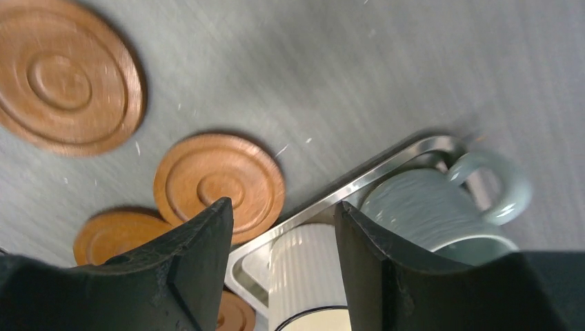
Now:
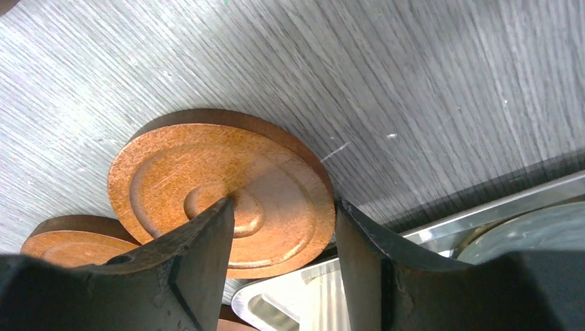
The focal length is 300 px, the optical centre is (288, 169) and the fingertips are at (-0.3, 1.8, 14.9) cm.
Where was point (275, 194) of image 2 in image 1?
[250, 178]
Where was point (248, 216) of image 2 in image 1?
[234, 192]
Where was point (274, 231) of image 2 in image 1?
[250, 203]
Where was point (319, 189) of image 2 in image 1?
[275, 171]
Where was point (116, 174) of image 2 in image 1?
[161, 168]
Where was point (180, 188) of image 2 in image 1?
[195, 177]
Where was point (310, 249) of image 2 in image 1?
[272, 214]
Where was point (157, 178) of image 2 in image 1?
[182, 172]
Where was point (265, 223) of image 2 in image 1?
[245, 198]
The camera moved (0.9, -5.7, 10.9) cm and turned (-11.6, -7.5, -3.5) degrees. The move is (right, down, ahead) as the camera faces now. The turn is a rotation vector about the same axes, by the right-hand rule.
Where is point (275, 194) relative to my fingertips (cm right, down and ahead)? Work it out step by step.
In image 1: (250, 178)
Lens distortion: small
Corrected for the turn = (250, 178) rotated by (11.6, 7.5, 3.5) degrees = (291, 116)
Parallax in y = 116 - 194 = -78 px
Pixels from centre = 116 - 169 = -53 px
Depth = (focal length * move down - pixels from centre * move ahead) / parallax = (300 * (-5.7) - (-53) * 10.9) / (-78) = (-1710 - (-577.7)) / (-78) = -1132.3 / (-78) = 14.5 cm
Right of the camera = (x - centre x) * depth / focal length = (275 - 288) * 14.5 / 300 = -0.6 cm
Down from the camera = (y - centre y) * depth / focal length = (194 - 169) * 14.5 / 300 = 1.2 cm
From the fingertips = (right, down, depth) - fingertips = (-0.6, 1.2, 14.5) - (-0.3, 1.8, 14.9) = (-0.3, -0.6, -0.4) cm
Would the fingertips close on that exact spot? yes
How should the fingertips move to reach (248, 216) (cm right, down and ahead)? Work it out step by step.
In image 1: (234, 192)
Lens distortion: small
Corrected for the turn = (234, 192) rotated by (11.6, 7.5, 3.5) degrees = (274, 129)
Parallax in y = 129 - 216 = -87 px
Pixels from centre = 129 - 169 = -40 px
Depth = (focal length * move down - pixels from centre * move ahead) / parallax = (300 * (-5.7) - (-40) * 10.9) / (-87) = (-1710 - (-436)) / (-87) = -1274 / (-87) = 14.6 cm
Right of the camera = (x - centre x) * depth / focal length = (248 - 288) * 14.6 / 300 = -1.9 cm
Down from the camera = (y - centre y) * depth / focal length = (216 - 169) * 14.6 / 300 = 2.3 cm
From the fingertips = (right, down, depth) - fingertips = (-1.9, 2.3, 14.6) - (-0.3, 1.8, 14.9) = (-1.6, 0.5, -0.3) cm
Would the fingertips close on that exact spot? yes
